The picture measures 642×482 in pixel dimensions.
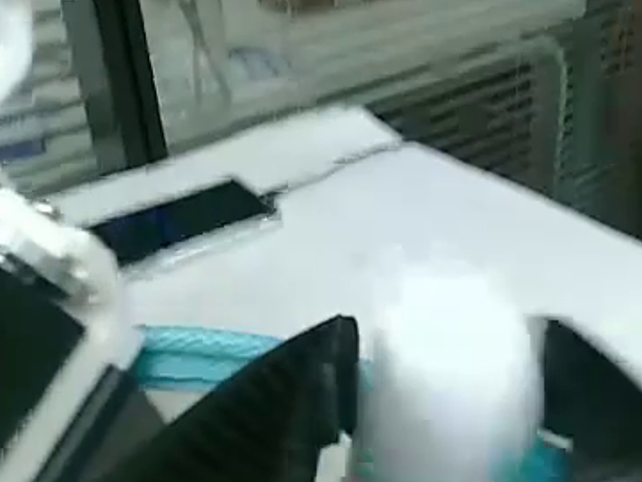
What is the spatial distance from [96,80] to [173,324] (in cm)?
29.6

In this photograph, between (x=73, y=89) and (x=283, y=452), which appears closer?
(x=283, y=452)

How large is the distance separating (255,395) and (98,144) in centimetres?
60.6

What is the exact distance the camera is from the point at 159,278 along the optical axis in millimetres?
473

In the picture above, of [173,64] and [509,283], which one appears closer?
[509,283]

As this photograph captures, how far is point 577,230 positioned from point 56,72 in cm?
41.8

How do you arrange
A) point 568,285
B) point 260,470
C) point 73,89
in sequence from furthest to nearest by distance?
point 73,89 > point 568,285 > point 260,470

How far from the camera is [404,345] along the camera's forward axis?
12.2cm

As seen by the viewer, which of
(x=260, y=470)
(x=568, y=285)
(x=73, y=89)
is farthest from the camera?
(x=73, y=89)

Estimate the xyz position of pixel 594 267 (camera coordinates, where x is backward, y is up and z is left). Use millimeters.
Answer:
(-455, -16, -160)

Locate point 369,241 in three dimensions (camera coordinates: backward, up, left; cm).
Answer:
(-49.0, 0.0, -2.9)

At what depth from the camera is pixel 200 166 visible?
1.943 ft

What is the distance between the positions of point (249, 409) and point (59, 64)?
59.4 cm

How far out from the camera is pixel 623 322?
1.357 ft

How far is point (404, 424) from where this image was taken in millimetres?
122

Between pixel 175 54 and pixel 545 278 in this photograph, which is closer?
pixel 545 278

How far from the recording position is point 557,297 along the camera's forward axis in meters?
0.43

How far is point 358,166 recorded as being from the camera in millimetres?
569

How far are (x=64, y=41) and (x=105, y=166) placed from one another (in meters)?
0.10

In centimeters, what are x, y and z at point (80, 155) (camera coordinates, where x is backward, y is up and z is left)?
(-68.3, 7.0, 19.4)

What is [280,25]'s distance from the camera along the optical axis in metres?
0.75

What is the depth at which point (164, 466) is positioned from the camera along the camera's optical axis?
100mm

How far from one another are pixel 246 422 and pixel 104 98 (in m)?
0.60
